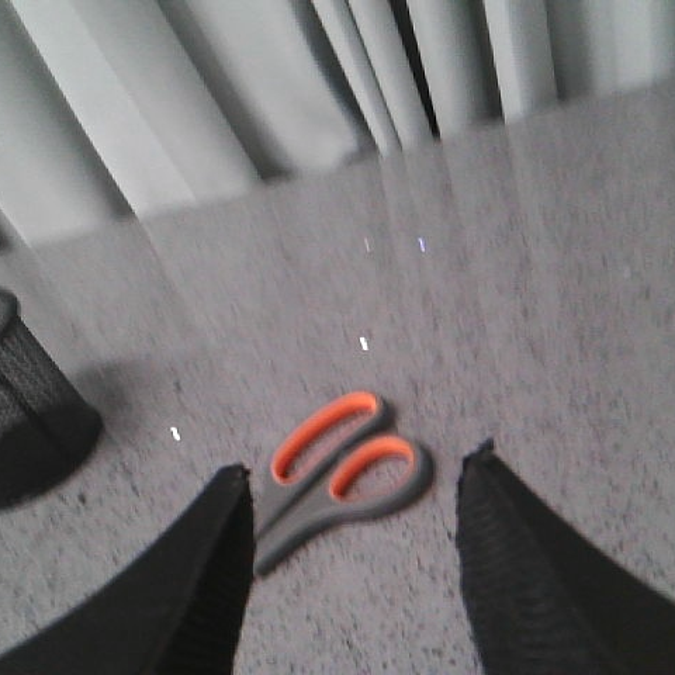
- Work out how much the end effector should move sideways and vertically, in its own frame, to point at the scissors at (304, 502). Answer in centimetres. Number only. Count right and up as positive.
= (-2.3, -11.8)
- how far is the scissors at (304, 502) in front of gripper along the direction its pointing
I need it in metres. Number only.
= 0.169
